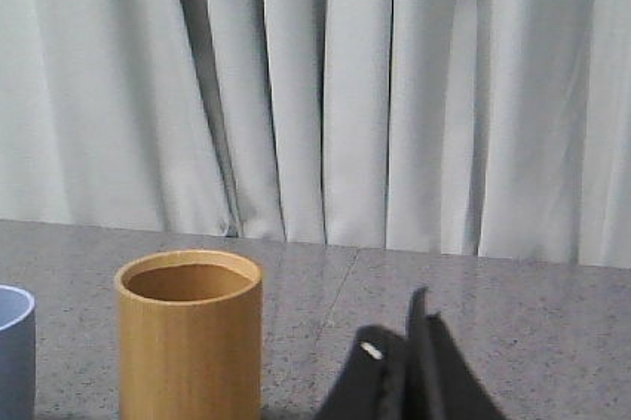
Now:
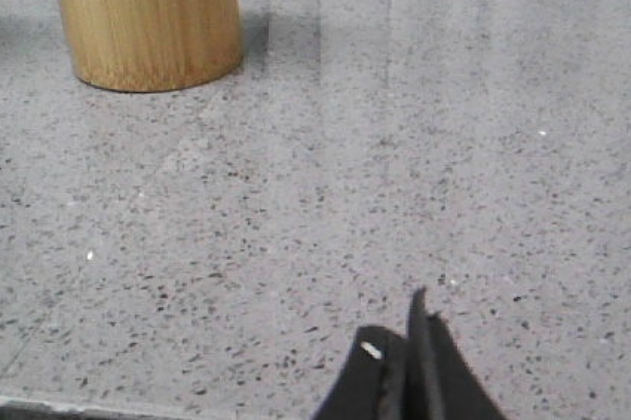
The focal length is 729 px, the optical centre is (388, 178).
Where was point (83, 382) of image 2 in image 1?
out of view
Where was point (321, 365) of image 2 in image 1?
out of view
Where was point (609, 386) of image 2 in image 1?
out of view
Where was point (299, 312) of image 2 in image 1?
out of view
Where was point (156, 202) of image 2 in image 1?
out of view
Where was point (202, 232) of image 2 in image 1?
out of view
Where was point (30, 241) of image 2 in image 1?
out of view
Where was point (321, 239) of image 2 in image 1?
out of view
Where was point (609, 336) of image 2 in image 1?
out of view
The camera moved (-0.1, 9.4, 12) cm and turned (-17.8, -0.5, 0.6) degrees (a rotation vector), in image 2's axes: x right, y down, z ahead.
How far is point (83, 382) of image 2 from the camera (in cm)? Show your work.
Match in image 1: out of view, so can't triangulate
Depth by eye ≈ 19.0 cm
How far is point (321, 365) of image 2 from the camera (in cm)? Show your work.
Match in image 1: out of view, so can't triangulate
Depth by eye ≈ 19.5 cm
